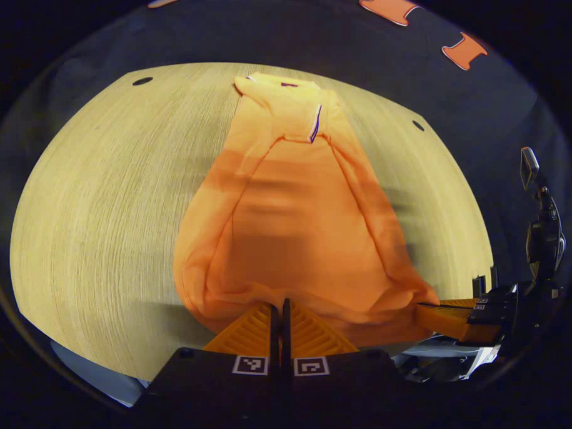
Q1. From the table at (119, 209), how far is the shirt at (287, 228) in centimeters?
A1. 20.5 centimetres

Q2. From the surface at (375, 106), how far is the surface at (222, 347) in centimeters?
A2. 66.9 centimetres

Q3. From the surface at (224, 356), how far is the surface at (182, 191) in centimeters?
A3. 20.1 centimetres

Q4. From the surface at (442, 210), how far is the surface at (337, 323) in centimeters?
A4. 34.6 centimetres

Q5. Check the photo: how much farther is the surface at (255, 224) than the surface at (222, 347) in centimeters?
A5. 13.2 centimetres

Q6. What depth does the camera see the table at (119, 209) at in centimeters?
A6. 17.7 centimetres

